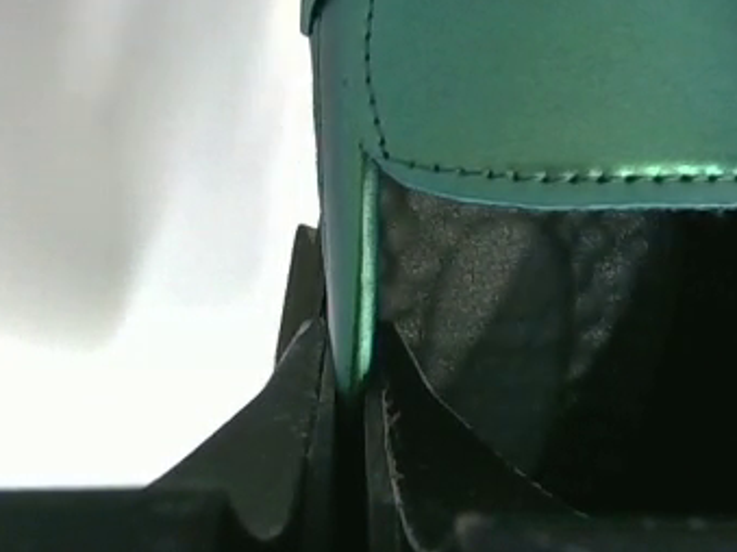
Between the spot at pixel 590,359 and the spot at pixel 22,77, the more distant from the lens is the spot at pixel 22,77.
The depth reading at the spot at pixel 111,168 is 23.8 cm.
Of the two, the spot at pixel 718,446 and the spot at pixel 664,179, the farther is the spot at pixel 718,446.
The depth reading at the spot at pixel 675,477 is 16.3 cm.
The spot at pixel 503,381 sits 17.1 cm from the camera.
